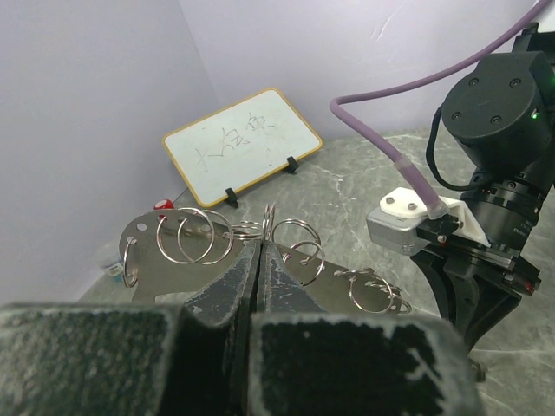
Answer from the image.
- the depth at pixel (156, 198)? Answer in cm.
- roughly 77.4 centimetres
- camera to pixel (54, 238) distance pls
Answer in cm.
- roughly 57.7 centimetres
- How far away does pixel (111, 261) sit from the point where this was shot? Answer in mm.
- roughly 579 millimetres
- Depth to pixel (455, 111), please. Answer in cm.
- roughly 24.2 centimetres
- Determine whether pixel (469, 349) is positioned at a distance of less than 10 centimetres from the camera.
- no
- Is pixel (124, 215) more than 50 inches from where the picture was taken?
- no
